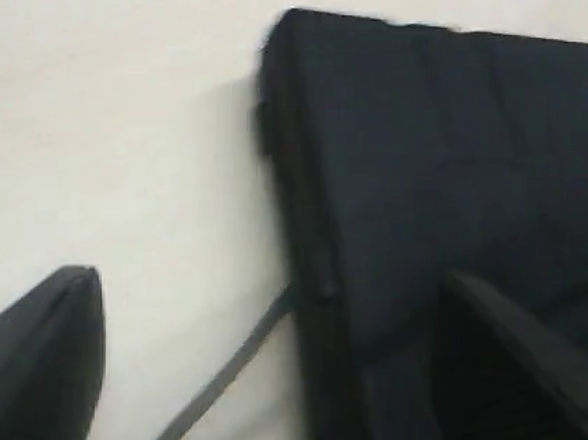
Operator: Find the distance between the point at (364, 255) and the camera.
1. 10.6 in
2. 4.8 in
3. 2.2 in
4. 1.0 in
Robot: 1.
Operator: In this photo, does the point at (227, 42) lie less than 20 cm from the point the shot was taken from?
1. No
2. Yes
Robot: 1.
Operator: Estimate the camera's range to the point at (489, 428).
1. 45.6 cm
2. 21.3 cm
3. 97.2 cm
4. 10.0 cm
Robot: 4.
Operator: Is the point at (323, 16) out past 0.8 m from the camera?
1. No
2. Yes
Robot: 1.
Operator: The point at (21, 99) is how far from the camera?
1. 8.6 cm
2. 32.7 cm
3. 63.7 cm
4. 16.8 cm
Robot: 2.
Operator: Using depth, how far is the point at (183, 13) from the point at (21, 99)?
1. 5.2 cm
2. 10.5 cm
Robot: 2.
